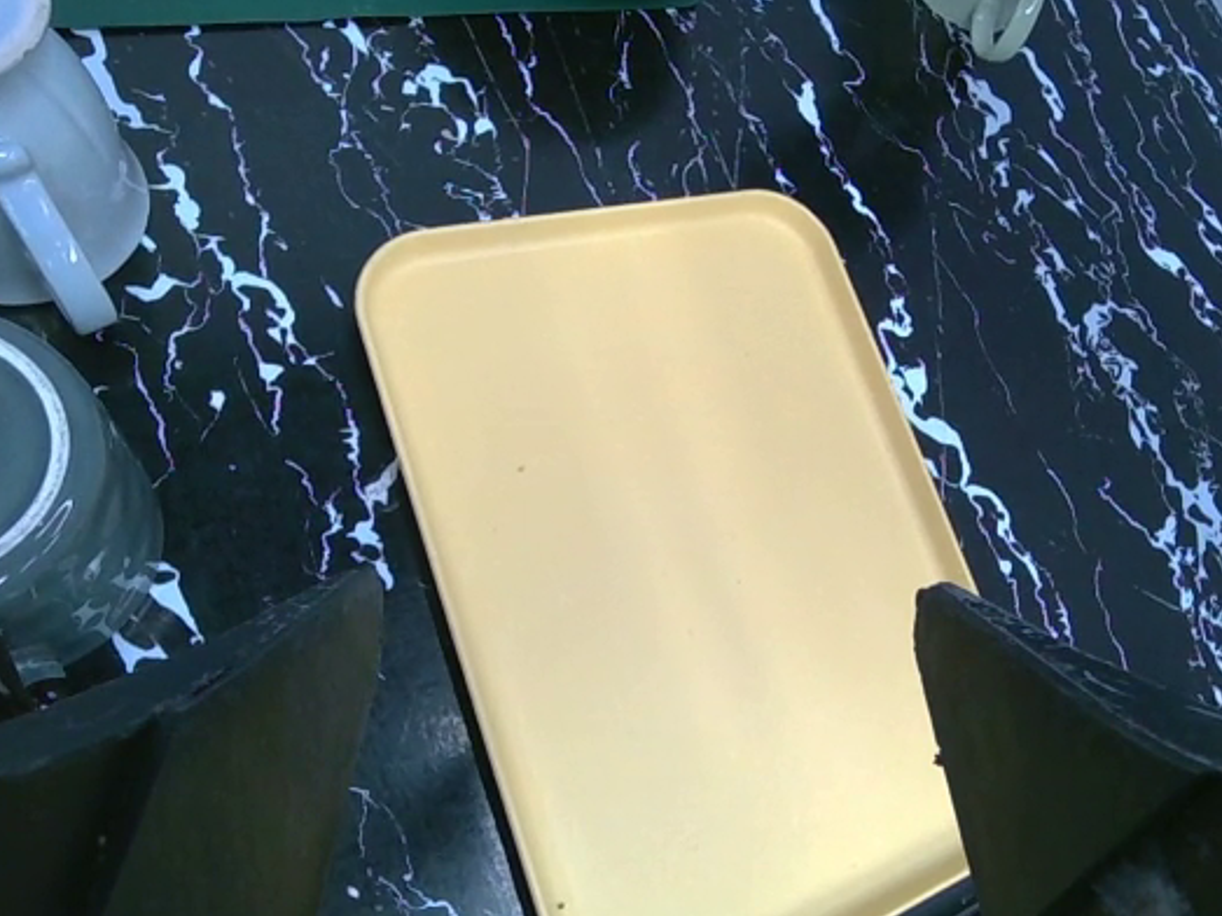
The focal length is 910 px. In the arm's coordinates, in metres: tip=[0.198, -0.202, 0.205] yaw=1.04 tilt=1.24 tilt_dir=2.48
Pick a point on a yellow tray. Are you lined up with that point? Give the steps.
Yellow tray: at (678, 512)
Spot straight below the gripper: (463, 716)
Gap right in the picture ~ 0.079 m
Gap up in the picture ~ 0.085 m
Picture right, in the arm's axes = (cos(yaw), sin(yaw)) = (cos(1.04), sin(1.04)) = (0.506, 0.862)
Picture up, in the arm's axes = (-sin(yaw), cos(yaw)) = (-0.862, 0.506)
Move = gap right * picture right + gap up * picture up = 0.079 * (0.506, 0.862) + 0.085 * (-0.862, 0.506) = (-0.033, 0.111) m
Target = tip + move = (0.198, -0.202) + (-0.033, 0.111) = (0.165, -0.091) m
Distance to move = sqrt((-0.033)**2 + 0.111**2) = 0.116 m
Lined up (within 0.02 m)? 0.116 >= 0.02, so no
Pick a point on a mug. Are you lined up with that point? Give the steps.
Mug: at (31, 190)
Spot straight below the gripper: (463, 716)
Gap right in the picture ~ -0.147 m
Gap up in the picture ~ 0.135 m
Picture right, in the arm's axes = (cos(yaw), sin(yaw)) = (cos(1.04), sin(1.04)) = (0.506, 0.862)
Picture up, in the arm's axes = (-sin(yaw), cos(yaw)) = (-0.862, 0.506)
Move = gap right * picture right + gap up * picture up = -0.147 * (0.506, 0.862) + 0.135 * (-0.862, 0.506) = (-0.191, -0.058) m
Target = tip + move = (0.198, -0.202) + (-0.191, -0.058) = (0.007, -0.260) m
Distance to move = sqrt((-0.191)**2 + (-0.058)**2) = 0.200 m
Lined up (within 0.02 m)? 0.200 >= 0.02, so no
